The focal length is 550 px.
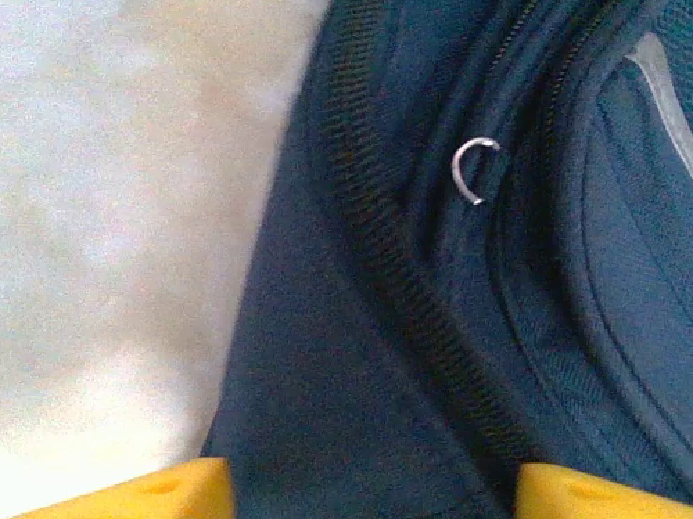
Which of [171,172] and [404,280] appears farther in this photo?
[171,172]

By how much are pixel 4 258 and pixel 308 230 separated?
0.210ft

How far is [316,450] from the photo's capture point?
0.10 m

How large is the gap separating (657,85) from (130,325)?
13.1cm

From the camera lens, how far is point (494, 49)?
11.6cm

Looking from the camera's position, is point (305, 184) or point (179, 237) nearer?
point (305, 184)

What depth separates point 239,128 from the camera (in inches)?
5.32

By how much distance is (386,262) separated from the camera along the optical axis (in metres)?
0.10

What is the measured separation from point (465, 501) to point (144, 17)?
125mm

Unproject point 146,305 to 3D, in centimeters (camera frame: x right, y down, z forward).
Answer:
(-4.5, 1.0, 12.4)

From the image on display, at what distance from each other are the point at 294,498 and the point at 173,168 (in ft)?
0.26

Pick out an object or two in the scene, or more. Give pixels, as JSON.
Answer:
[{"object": "small metal ring", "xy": [476, 169]}]

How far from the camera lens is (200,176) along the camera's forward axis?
0.429 feet

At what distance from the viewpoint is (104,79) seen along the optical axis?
12.4 cm

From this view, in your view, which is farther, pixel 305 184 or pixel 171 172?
pixel 171 172

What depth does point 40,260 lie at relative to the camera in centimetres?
11.6

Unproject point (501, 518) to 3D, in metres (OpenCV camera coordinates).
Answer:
(0.029, 0.048, 0.097)

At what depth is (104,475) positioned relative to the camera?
0.12m
